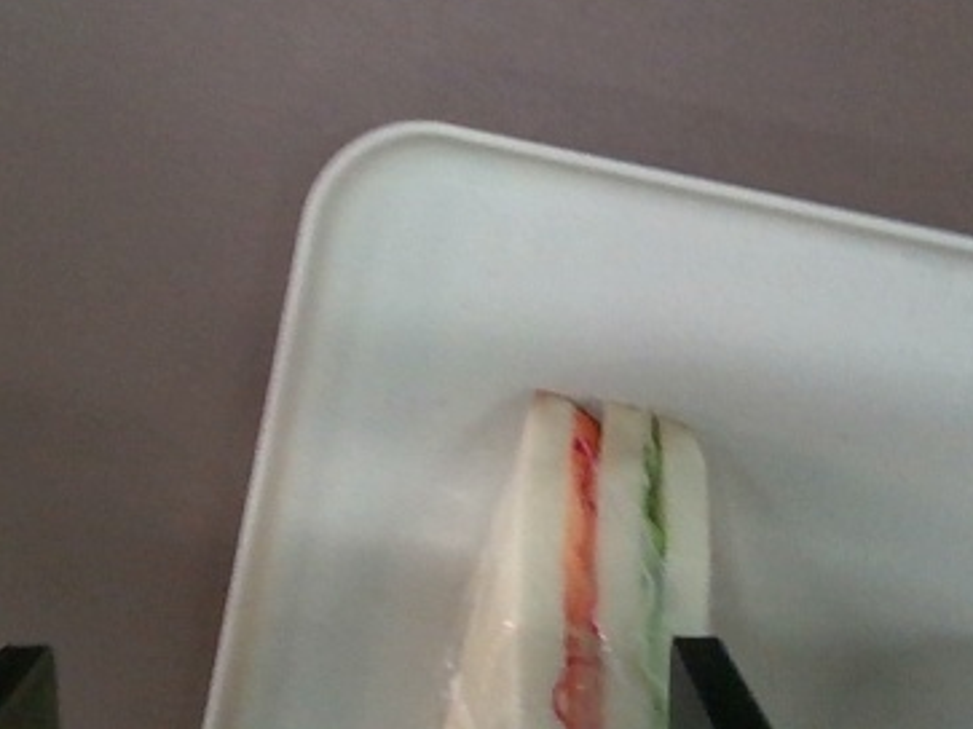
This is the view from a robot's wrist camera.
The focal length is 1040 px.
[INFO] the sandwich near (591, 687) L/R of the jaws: right
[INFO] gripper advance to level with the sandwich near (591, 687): 0.062 m
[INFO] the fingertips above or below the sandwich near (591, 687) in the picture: above
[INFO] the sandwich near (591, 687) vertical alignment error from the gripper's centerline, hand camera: down: 0.051 m
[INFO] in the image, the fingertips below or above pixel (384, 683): above
